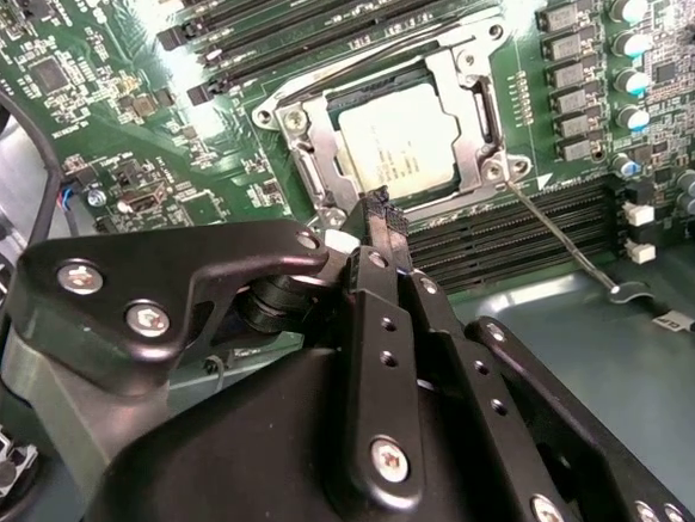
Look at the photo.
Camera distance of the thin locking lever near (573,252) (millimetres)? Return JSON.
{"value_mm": 218}
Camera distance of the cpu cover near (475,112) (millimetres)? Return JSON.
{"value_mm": 183}
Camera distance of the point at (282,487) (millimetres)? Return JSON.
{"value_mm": 61}
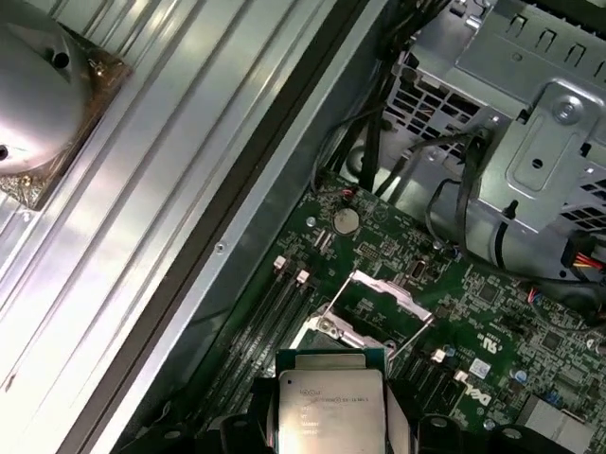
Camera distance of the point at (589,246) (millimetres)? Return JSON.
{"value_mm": 249}
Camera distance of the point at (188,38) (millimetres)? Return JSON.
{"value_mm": 347}
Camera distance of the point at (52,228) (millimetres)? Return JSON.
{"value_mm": 341}
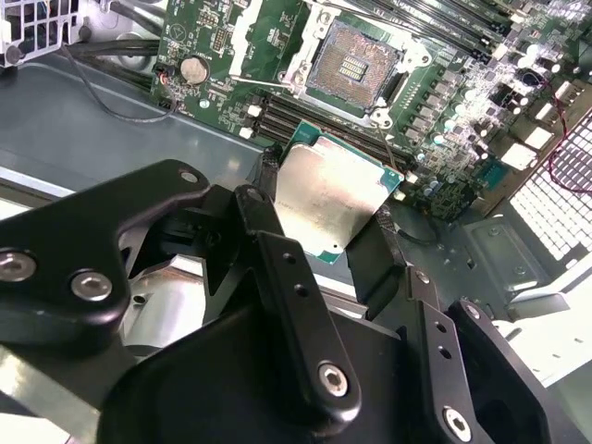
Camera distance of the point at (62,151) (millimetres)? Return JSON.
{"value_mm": 217}
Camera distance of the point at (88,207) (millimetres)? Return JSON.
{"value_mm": 77}
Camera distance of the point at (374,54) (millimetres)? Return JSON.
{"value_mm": 274}
